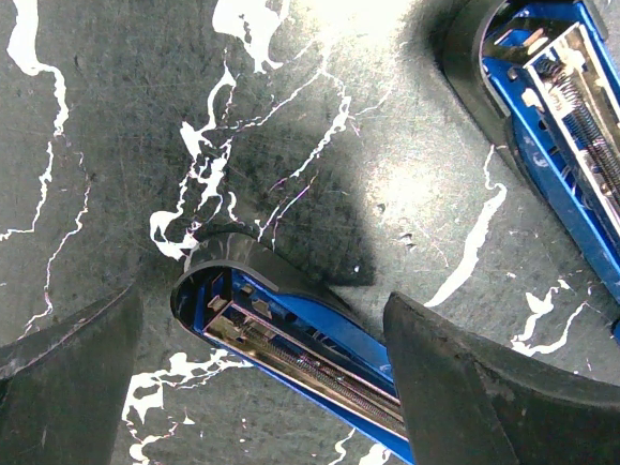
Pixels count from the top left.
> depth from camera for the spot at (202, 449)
about 19.0cm
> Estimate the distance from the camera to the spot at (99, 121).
about 12.3cm
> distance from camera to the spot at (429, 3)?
about 12.2cm
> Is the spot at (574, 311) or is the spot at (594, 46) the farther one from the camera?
the spot at (574, 311)
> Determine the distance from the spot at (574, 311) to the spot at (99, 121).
about 17.7cm
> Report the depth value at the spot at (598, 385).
about 7.8cm
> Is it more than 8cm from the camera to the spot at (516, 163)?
yes
